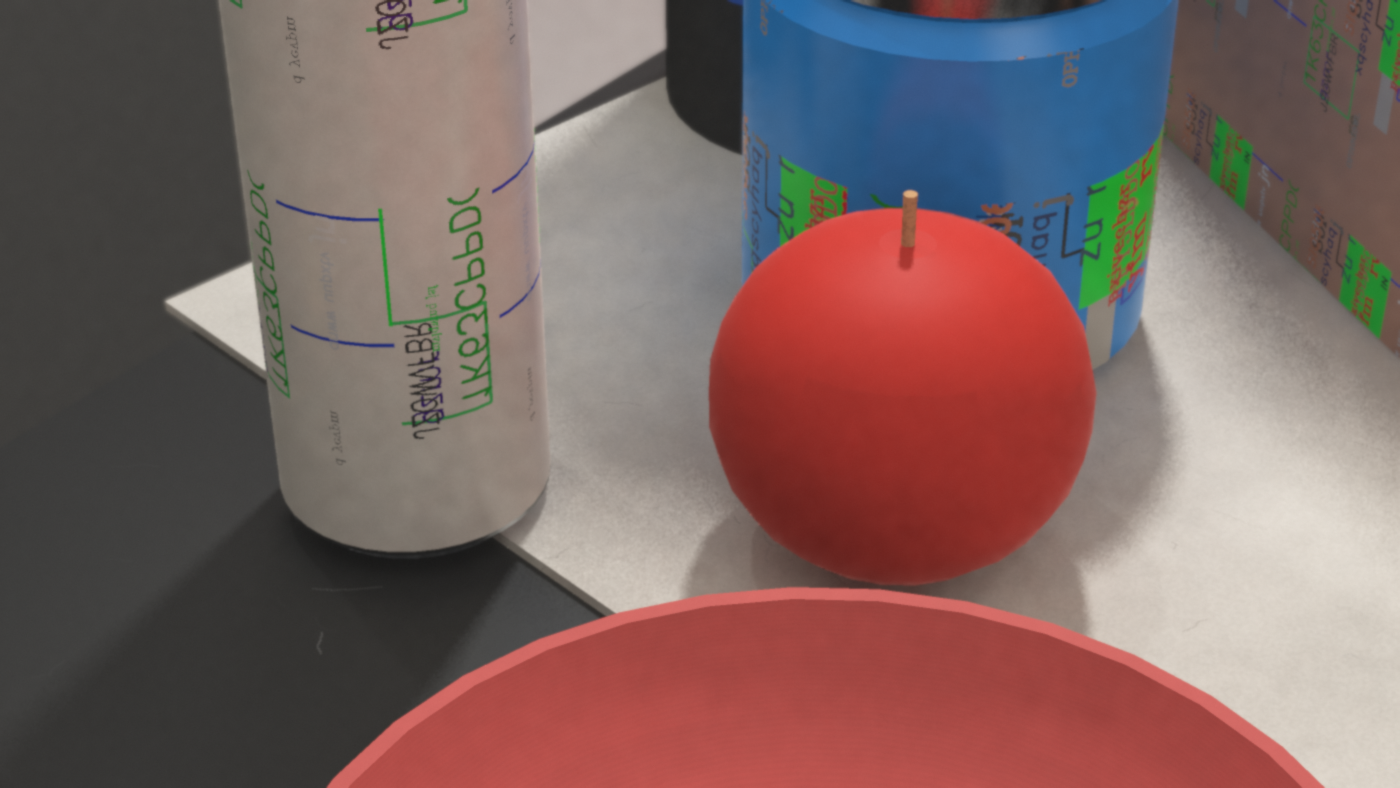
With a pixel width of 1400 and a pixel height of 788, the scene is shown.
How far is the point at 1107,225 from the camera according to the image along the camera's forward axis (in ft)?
1.620

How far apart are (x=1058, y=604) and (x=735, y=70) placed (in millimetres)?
182

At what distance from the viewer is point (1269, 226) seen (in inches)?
22.31

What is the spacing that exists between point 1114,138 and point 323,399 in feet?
0.527

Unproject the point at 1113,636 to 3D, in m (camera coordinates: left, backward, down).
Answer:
(-0.076, -0.454, 0.044)

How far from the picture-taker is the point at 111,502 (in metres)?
0.492

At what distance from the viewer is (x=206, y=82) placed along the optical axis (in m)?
1.028

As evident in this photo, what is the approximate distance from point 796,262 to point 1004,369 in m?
0.043

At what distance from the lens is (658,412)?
0.512 metres

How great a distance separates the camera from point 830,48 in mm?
470

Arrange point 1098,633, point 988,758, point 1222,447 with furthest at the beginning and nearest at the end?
point 1222,447
point 1098,633
point 988,758

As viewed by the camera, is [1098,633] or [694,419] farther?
[694,419]

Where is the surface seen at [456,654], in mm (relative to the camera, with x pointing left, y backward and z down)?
(45, -454, 48)

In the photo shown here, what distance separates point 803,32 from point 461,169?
0.273 feet

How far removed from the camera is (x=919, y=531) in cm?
43.3

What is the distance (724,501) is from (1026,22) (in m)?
0.109

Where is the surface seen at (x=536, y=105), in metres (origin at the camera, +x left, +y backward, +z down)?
(0.155, -2.348, -0.274)

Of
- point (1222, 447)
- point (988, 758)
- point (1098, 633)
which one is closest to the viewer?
point (988, 758)

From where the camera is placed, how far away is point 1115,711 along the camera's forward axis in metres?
0.394

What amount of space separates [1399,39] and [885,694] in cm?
19.1

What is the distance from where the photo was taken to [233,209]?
106.9cm

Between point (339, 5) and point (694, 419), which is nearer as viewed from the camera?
point (339, 5)
